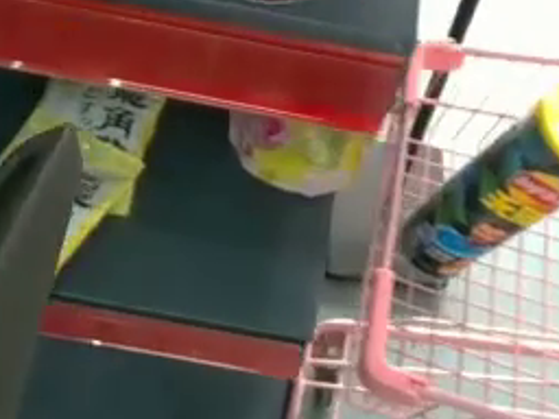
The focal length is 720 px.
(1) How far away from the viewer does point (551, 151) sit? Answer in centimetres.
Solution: Approx. 45.2 centimetres.
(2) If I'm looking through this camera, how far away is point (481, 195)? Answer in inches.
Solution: Approx. 20.5 inches.
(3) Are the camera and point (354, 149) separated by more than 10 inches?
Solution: Yes.
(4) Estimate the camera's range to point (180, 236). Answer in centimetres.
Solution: Approx. 72.6 centimetres.
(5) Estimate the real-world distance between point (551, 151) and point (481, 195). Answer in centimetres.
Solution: Approx. 7.7 centimetres.
